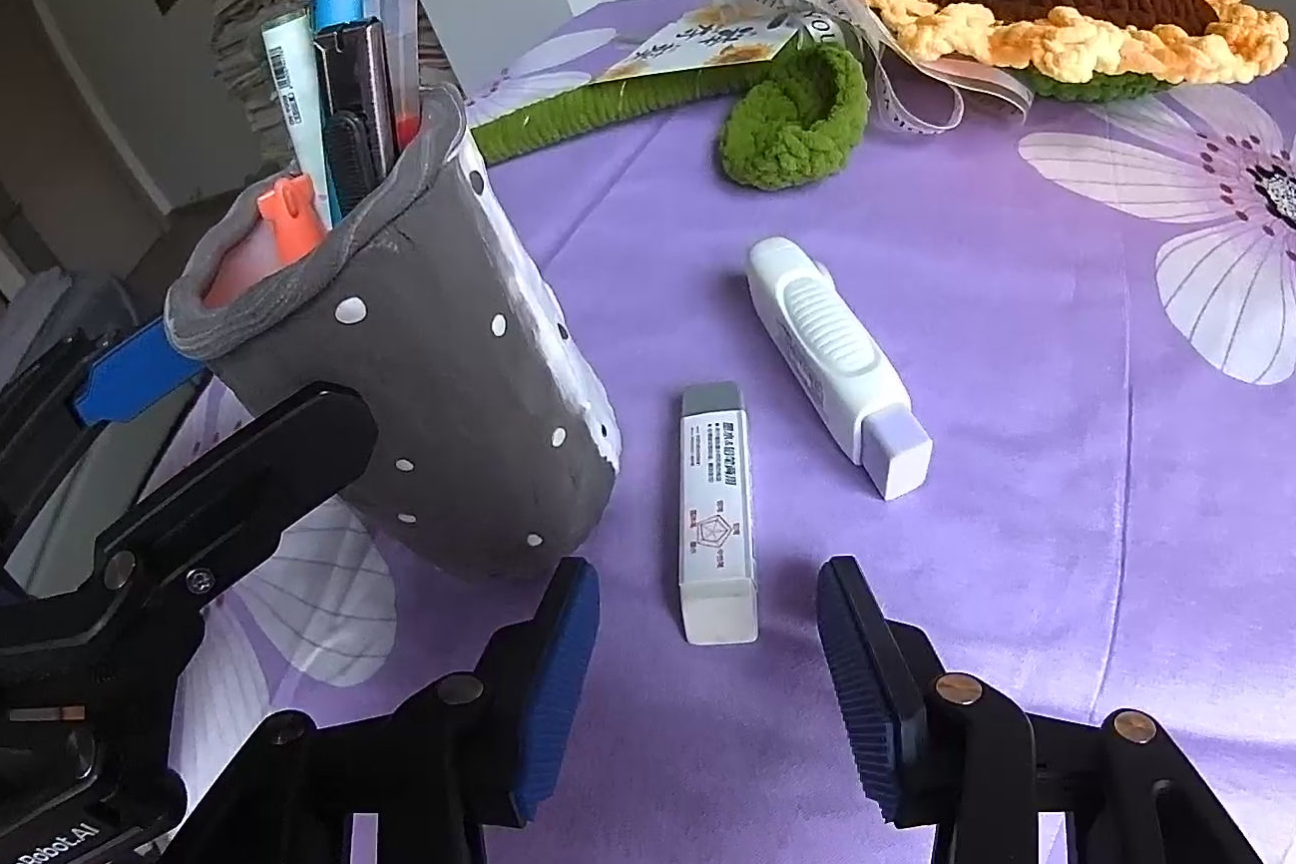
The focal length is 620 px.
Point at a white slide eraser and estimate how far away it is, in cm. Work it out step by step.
Location: (714, 454)
Endpoints: (680, 515), (751, 512)
Size in pixels = sqrt((751 - 680)**2 + (515 - 512)**2) = 71 px
Actual size ~ 1.6 cm
Distance = focal length * actual size / size in pixels = 620 * 1.6 / 71 = 14.0 cm
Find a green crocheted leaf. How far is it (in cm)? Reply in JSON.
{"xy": [792, 130], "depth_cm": 18.4}
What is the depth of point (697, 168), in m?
0.236
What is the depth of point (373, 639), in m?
0.145
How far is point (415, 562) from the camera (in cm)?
15.7
